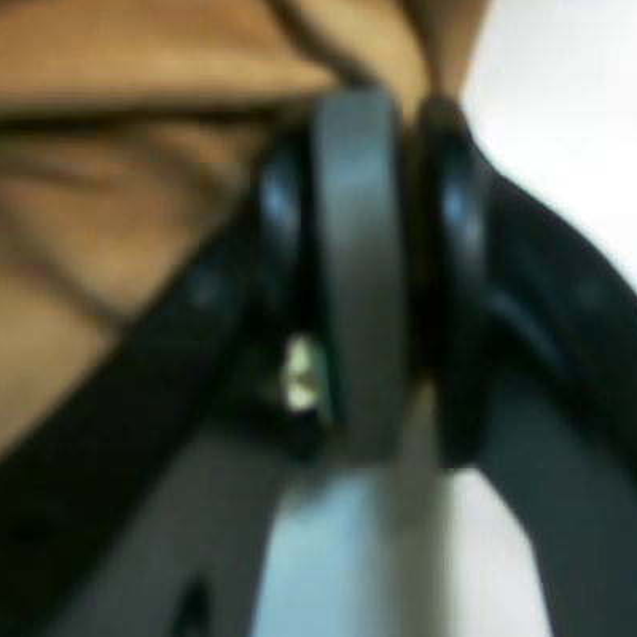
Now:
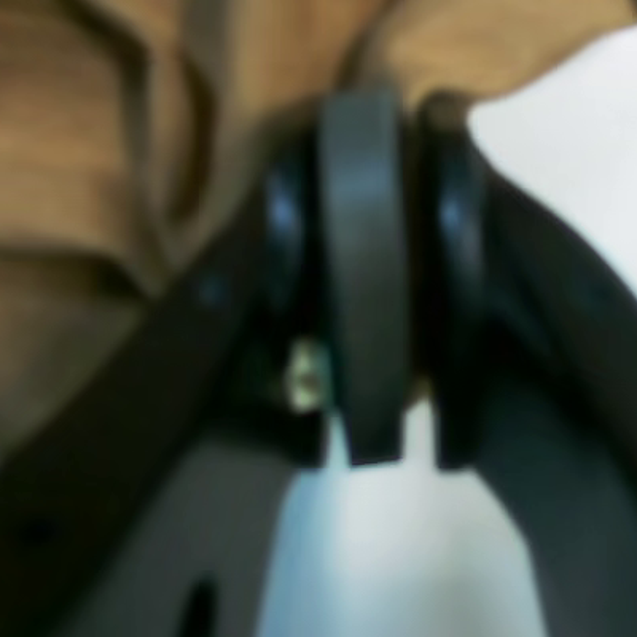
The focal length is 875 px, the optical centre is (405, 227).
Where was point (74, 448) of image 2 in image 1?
on the gripper
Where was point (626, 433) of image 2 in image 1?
on the gripper
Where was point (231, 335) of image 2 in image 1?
on the gripper
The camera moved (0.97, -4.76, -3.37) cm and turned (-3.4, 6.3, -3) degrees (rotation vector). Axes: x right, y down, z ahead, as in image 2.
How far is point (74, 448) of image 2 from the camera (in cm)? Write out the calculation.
Same point in image 1: it moves with the camera, so can't triangulate
Depth by eye: about 6.6 cm
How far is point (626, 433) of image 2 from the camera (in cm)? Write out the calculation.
Same point in image 1: it moves with the camera, so can't triangulate
Depth by eye: about 6.5 cm
